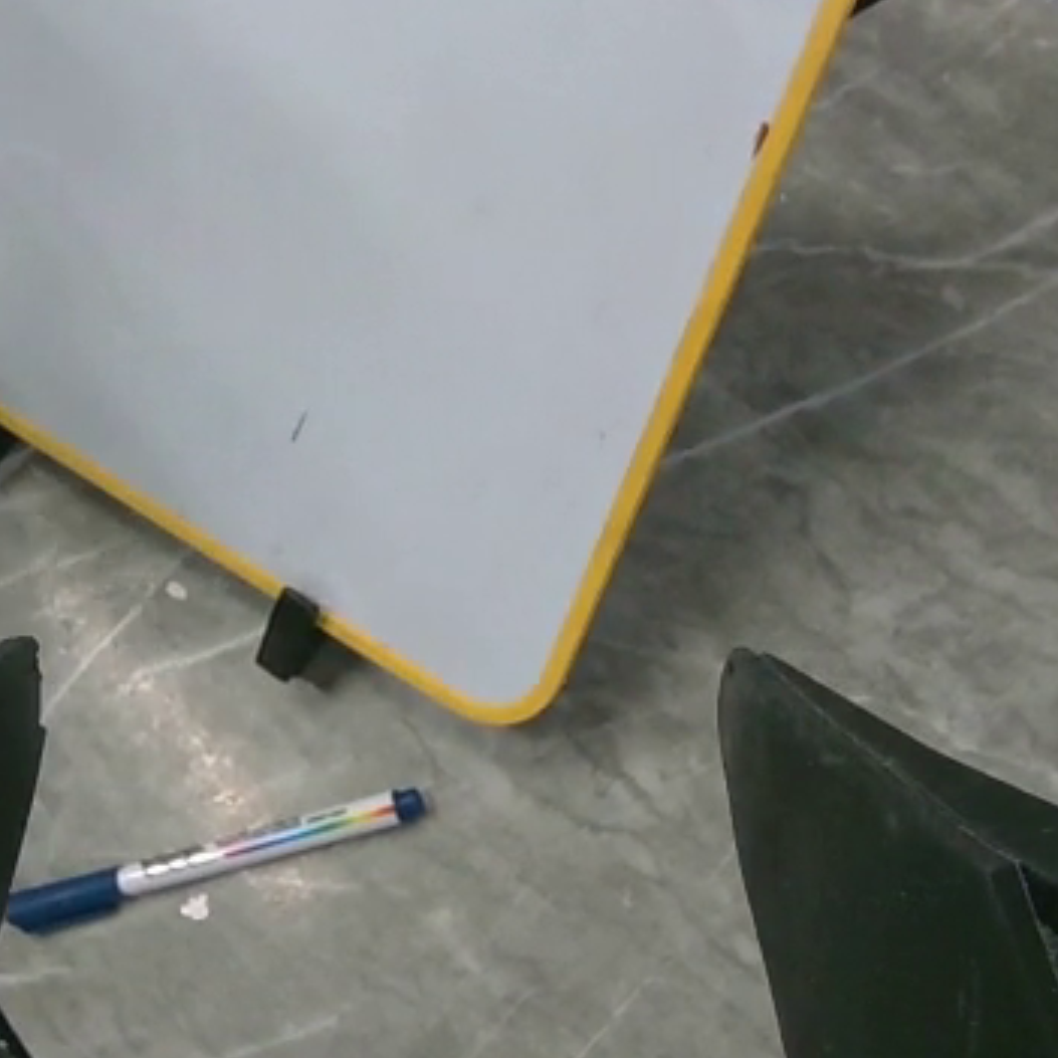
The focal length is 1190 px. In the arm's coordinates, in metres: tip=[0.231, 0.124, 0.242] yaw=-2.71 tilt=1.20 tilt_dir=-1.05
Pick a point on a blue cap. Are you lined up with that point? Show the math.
Blue cap: pixel (82, 899)
Spot straight below the gripper: (578, 818)
Error right in the image: about -0.160 m
Error up in the image: about -0.023 m
Image right, in the arm's axes = (cos(yaw), sin(yaw)) = (cos(-2.71), sin(-2.71)) = (-0.908, -0.418)
Image up, in the arm's axes = (-sin(yaw), cos(yaw)) = (0.418, -0.908)
Move = error right * image right + error up * image up = -0.160 * (-0.908, -0.418) + (-0.023) * (0.418, -0.908) = (0.136, 0.088) m
New position = tip + move = (0.231, 0.124) + (0.136, 0.088) = (0.367, 0.212) m
Length of the move = sqrt(0.136^2 + 0.088^2) = 0.162 m
Lined up (within 0.02 m)? 0.162 >= 0.02, so no
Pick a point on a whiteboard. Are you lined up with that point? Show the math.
Whiteboard: pixel (305, 161)
Spot straight below the gripper: (578, 818)
Error right in the image: about -0.057 m
Error up in the image: about 0.171 m
Image right, in the arm's axes = (cos(yaw), sin(yaw)) = (cos(-2.71), sin(-2.71)) = (-0.908, -0.418)
Image up, in the arm's axes = (-sin(yaw), cos(yaw)) = (0.418, -0.908)
Move = error right * image right + error up * image up = -0.057 * (-0.908, -0.418) + 0.171 * (0.418, -0.908) = (0.123, -0.131) m
New position = tip + move = (0.231, 0.124) + (0.123, -0.131) = (0.354, -0.007) m
Length of the move = sqrt(0.123^2 + (-0.131)^2) = 0.180 m
Lined up (within 0.02 m)? 0.180 >= 0.02, so no
